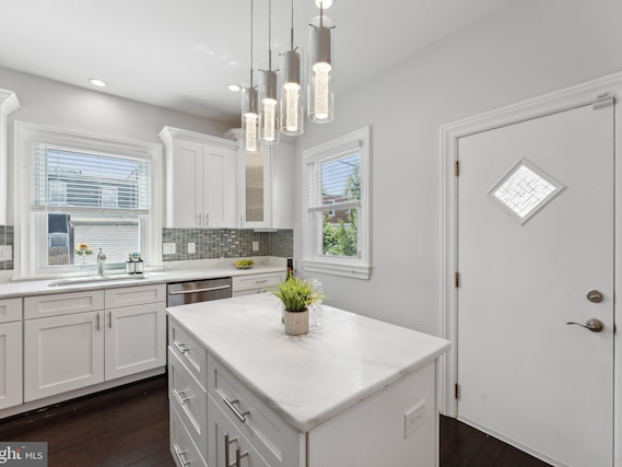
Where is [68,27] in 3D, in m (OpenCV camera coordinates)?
(-1.70, -1.44, 2.16)

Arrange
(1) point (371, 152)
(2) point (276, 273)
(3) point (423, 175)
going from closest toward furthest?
1. (3) point (423, 175)
2. (1) point (371, 152)
3. (2) point (276, 273)

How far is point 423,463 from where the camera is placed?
1.09m

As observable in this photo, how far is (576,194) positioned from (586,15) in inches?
36.6

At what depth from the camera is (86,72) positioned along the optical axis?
8.96 ft

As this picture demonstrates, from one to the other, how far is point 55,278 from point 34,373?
892 millimetres

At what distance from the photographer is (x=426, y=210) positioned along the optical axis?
7.43 feet

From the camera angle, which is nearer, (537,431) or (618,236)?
(618,236)

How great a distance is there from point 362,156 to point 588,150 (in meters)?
1.65

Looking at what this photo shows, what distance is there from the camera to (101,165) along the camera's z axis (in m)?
3.12

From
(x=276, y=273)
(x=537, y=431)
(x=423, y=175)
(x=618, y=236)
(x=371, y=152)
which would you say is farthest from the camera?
(x=276, y=273)

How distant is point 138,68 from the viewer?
8.73 ft

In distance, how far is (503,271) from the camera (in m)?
1.87

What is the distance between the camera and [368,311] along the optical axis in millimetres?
2757

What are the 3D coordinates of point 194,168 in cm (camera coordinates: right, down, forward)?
(-128, -71, 334)

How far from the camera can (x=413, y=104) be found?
2.36 m

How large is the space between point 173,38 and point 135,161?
5.04ft

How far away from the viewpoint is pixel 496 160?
189 cm

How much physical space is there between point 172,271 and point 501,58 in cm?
352

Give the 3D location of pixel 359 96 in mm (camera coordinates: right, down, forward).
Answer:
(468, -1316, 2854)

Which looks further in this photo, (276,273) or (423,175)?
(276,273)

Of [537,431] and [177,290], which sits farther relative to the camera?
[177,290]

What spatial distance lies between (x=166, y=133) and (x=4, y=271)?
6.11 feet
